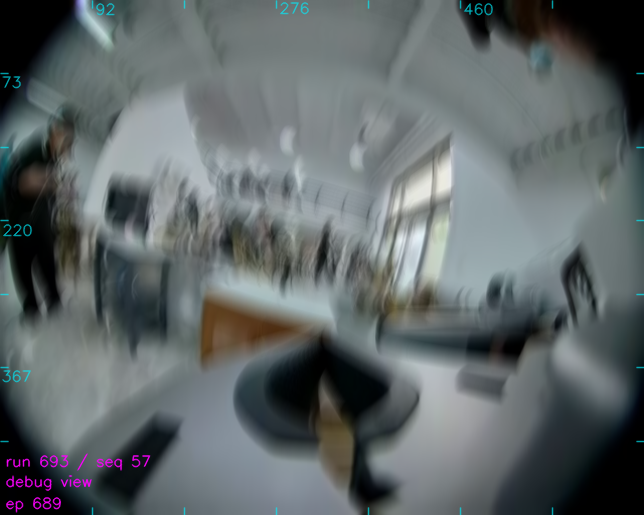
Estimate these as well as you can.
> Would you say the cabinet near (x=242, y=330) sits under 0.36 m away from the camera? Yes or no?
No.
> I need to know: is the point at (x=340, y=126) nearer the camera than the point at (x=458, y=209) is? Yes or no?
No.
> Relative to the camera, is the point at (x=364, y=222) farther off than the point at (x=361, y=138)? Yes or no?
Yes.
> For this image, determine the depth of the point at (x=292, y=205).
The point at (x=292, y=205) sits about 6.16 m away.
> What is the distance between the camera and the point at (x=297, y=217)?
I'd estimate 6.23 m.
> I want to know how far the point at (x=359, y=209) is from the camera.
That's 6.27 m.
